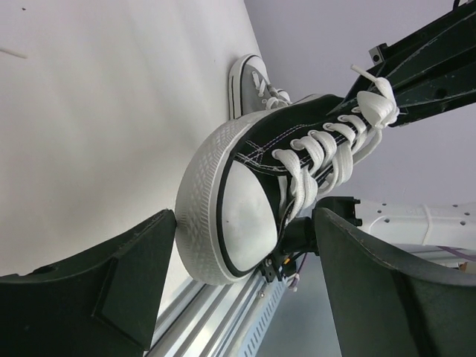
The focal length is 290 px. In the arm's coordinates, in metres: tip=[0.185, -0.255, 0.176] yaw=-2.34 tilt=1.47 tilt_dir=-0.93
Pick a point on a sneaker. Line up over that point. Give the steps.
Sneaker: pixel (263, 166)
Going straight down, the gripper lands at: (230, 219)
Error right in the image: about 0.014 m
Error up in the image: about 0.036 m
Image right, in the arm's axes = (cos(yaw), sin(yaw)) = (cos(-2.34), sin(-2.34)) = (-0.696, -0.718)
Image up, in the arm's axes = (-sin(yaw), cos(yaw)) = (0.718, -0.696)
Move = error right * image right + error up * image up = 0.014 * (-0.696, -0.718) + 0.036 * (0.718, -0.696) = (0.016, -0.035) m
Target = tip + move = (0.185, -0.255) + (0.016, -0.035) = (0.201, -0.290) m
Distance to move = sqrt(0.016^2 + (-0.035)^2) = 0.038 m
Lined up before the move (within 0.02 m)? 0.038 >= 0.02, so no
